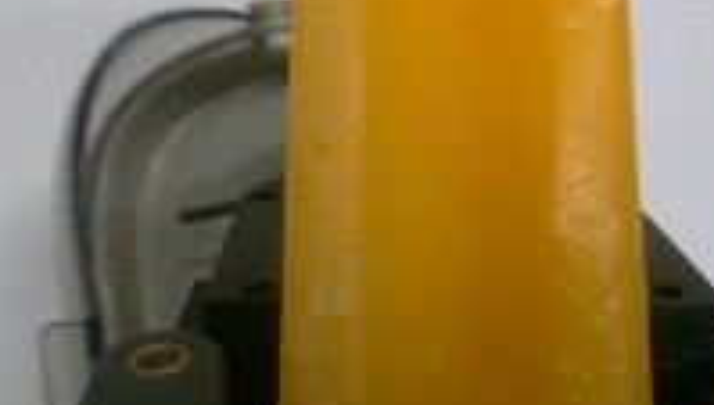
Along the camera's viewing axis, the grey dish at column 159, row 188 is 14.8 centimetres out.
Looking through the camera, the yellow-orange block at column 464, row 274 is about 7.1 centimetres away.
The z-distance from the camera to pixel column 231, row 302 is 8.3 centimetres.
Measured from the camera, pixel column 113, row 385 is 7.2 centimetres away.
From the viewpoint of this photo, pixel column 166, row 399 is 7.1 centimetres away.
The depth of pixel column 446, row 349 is 7.0 centimetres.
